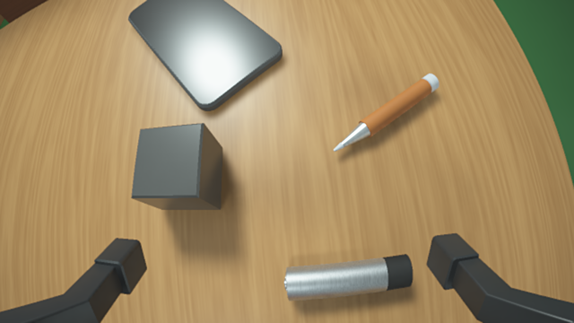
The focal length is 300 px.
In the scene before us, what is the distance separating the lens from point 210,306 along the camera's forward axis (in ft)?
0.50

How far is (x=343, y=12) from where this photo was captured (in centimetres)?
21.2

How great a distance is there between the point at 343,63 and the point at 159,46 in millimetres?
141

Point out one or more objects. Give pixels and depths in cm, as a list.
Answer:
- phone [205, 47]: 20.0 cm
- battery [348, 278]: 13.6 cm
- block [178, 168]: 13.9 cm
- marker [391, 110]: 17.0 cm

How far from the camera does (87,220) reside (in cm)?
17.4

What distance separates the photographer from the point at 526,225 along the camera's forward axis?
150 millimetres

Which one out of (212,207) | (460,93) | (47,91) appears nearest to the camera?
(212,207)

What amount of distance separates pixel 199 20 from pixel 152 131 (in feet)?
0.38

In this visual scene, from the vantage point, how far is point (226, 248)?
163 millimetres

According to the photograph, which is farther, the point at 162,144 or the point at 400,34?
the point at 400,34

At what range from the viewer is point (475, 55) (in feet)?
0.63

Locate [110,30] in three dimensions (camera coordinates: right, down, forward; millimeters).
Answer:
(-169, -126, 231)

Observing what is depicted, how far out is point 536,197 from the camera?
15.5 cm

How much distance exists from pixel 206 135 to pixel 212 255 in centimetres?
6.9

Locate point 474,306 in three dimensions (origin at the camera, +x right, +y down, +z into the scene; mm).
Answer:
(49, 38, 60)

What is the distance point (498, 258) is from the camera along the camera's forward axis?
0.481 ft

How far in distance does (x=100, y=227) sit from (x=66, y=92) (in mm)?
135

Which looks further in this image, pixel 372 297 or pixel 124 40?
pixel 124 40
